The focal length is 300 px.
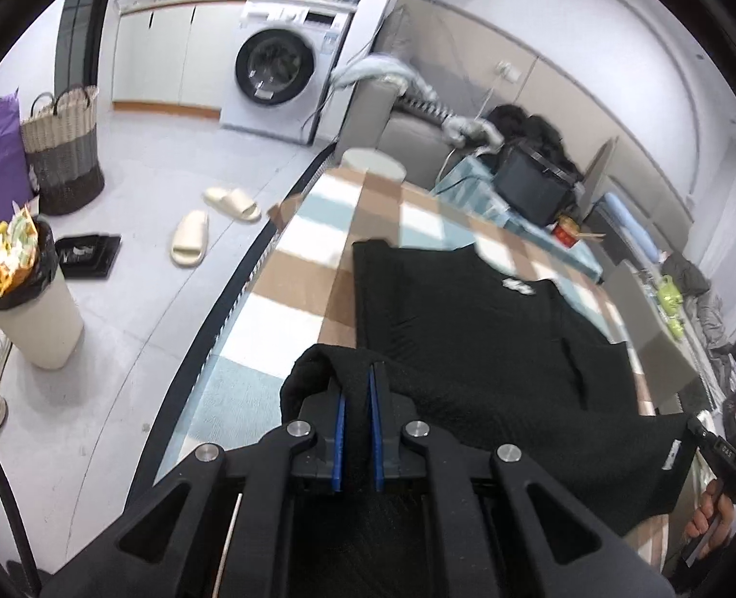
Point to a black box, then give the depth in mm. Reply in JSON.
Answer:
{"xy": [534, 181], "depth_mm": 784}

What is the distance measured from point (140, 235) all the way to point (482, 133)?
1.516m

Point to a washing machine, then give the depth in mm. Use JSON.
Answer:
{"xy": [274, 67], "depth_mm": 1202}

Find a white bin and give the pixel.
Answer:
(28, 308)

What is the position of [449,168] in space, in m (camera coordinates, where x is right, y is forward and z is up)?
(0.399, 1.301, 0.625)

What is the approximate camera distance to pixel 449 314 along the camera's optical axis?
0.905 feet

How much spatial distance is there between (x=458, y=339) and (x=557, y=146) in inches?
75.87

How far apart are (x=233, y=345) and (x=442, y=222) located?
0.322 m

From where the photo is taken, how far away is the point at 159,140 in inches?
45.50

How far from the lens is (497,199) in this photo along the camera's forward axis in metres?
0.880

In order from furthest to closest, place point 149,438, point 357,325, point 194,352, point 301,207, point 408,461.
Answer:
point 194,352 → point 149,438 → point 301,207 → point 357,325 → point 408,461

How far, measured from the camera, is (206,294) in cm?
72.7

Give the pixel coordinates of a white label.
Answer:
(672, 454)

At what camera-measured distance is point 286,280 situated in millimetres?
258

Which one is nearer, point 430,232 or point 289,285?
point 289,285

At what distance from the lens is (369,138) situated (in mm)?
1284

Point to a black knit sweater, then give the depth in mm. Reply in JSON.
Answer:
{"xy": [472, 347], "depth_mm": 259}

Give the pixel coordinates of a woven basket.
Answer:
(61,149)

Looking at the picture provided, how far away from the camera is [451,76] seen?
1.571 m

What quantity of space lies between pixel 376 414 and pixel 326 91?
1.682 meters

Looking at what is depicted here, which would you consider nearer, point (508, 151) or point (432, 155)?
point (508, 151)

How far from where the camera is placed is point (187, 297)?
0.699 m

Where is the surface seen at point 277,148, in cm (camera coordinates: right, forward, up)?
(-49.0, 143.4, 82.7)
